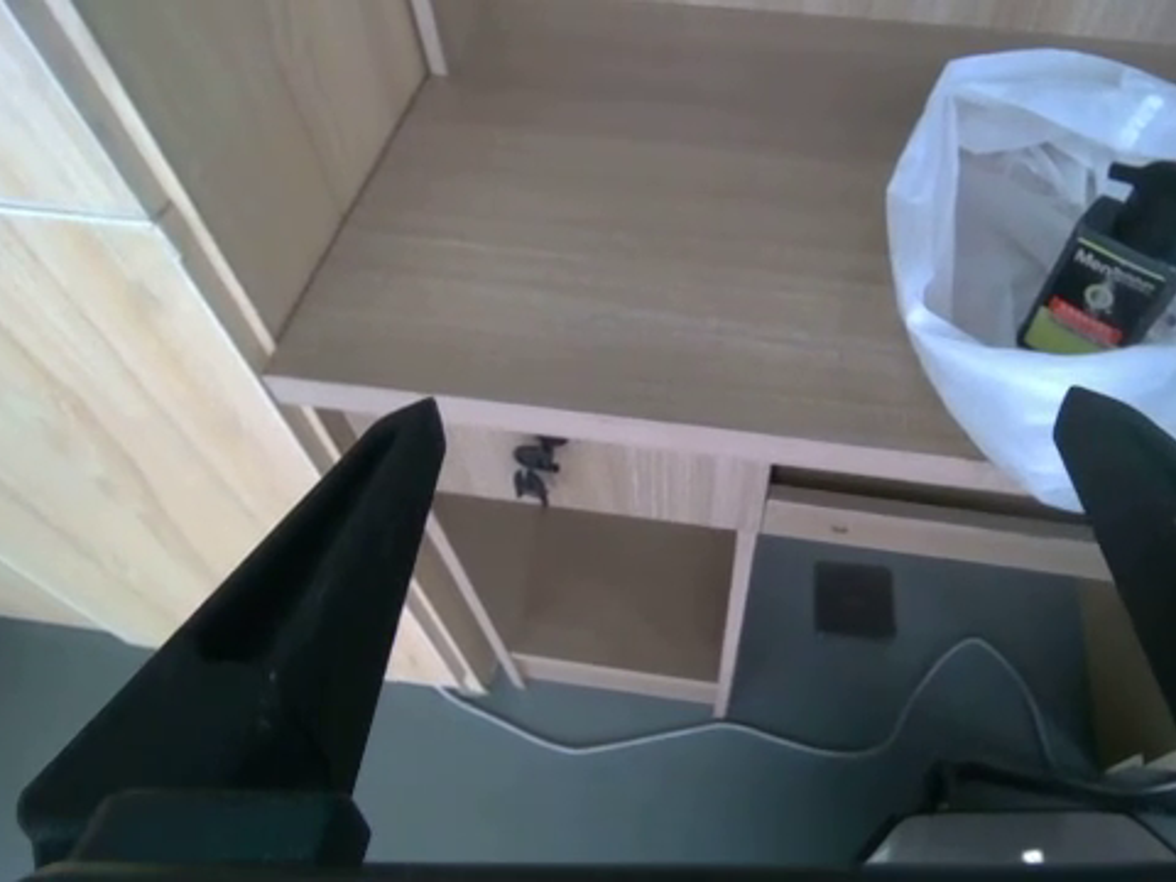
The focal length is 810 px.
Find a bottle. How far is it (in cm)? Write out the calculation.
Pixel: (1130, 256)
Edge pixels: (1072, 237), (1173, 297)
Span in pixels = √((1173 − 1072)² + (297 − 237)²) = 117 px
True span ≈ 6.1 cm
Distance from the camera = focal length × true span / span in pixels = 810 × 6.1 / 117 = 42.2 cm
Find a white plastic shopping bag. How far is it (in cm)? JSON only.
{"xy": [1040, 113], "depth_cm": 50.1}
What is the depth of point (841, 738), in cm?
106.8
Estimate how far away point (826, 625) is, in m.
1.151
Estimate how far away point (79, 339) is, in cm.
50.0
